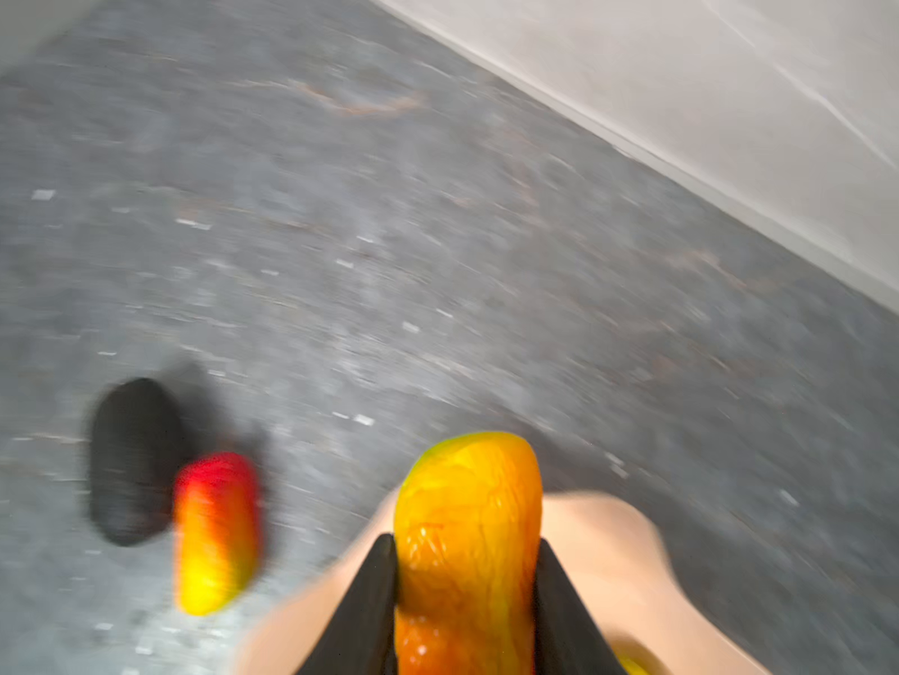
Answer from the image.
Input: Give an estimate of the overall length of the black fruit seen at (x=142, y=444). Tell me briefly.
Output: I'd guess 9.1 cm.
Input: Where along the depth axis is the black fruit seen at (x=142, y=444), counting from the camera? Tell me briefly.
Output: Its depth is about 22.3 cm.
